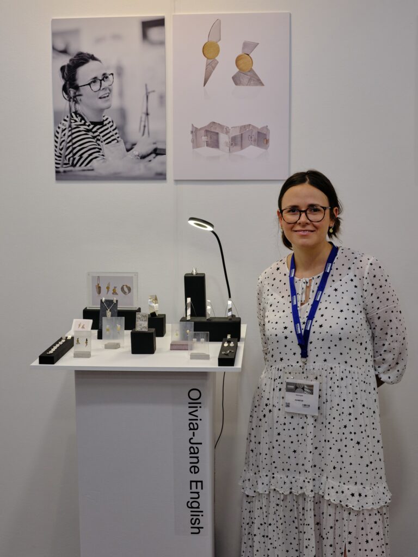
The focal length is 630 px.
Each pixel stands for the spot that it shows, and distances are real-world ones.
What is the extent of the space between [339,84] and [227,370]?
1.46m

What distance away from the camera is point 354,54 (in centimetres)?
282

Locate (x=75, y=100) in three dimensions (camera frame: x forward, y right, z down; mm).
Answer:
(2932, -622, -830)

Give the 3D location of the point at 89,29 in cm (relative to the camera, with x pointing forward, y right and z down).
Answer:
(288, -55, -114)

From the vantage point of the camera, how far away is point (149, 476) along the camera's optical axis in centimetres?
242

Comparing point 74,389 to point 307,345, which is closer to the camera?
point 307,345

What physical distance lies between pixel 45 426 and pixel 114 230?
42.1 inches

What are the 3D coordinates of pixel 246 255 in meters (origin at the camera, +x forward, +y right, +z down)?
(2.99, 0.18, -0.11)

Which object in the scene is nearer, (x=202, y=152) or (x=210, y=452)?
(x=210, y=452)

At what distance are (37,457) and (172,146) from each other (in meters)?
1.72

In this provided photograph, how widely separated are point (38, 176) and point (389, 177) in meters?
1.66

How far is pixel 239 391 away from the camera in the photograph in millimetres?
3100

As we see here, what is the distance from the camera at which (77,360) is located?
2.36 m

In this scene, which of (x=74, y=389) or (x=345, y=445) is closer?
(x=345, y=445)

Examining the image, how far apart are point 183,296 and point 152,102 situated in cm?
92

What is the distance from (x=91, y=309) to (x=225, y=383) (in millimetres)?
805

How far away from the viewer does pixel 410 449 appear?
3.06m

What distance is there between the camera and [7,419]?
126 inches

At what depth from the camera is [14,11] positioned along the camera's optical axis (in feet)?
9.61

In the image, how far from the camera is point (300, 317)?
7.47ft

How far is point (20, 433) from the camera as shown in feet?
10.5
